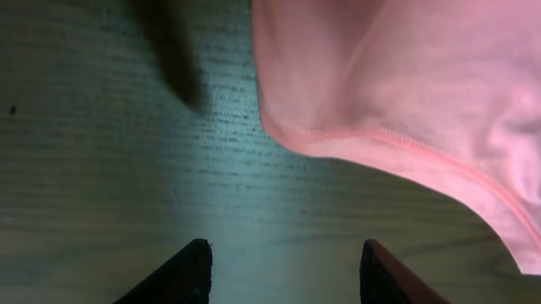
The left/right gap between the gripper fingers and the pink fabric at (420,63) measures 4.9 cm to the right.
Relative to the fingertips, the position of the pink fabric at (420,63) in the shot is higher.
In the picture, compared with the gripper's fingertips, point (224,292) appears lower.
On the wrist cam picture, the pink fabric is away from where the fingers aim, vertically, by 5.0 cm up.
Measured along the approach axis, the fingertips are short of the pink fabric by 3.8 cm.
